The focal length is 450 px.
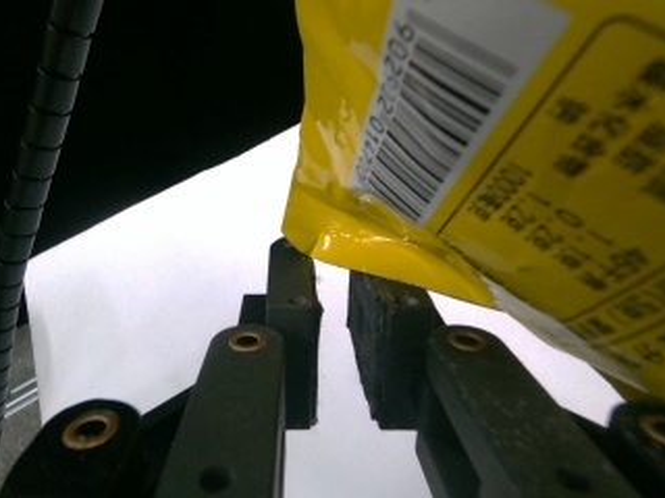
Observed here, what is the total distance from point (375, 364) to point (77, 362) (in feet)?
0.845

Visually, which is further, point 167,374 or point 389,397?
point 167,374

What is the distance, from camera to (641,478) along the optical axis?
0.194 ft

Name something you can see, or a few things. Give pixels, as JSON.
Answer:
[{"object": "ribbed black cable", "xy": [32, 175]}]

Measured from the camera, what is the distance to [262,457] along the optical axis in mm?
52

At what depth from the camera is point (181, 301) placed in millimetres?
295

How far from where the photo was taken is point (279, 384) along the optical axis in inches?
2.53

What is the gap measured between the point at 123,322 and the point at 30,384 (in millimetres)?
1064

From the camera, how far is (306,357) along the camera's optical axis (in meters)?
0.083

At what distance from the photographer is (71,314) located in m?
0.307

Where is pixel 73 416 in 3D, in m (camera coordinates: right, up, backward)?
(-0.035, -0.023, -0.058)

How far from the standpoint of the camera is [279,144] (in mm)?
420

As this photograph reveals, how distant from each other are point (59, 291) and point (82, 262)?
0.103 ft

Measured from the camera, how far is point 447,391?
69 mm

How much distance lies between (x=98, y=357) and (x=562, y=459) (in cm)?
28.2

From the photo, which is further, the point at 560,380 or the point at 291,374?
the point at 560,380

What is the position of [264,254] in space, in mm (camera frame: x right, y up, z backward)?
(-48, -4, -314)

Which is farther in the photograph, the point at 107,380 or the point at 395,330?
the point at 107,380
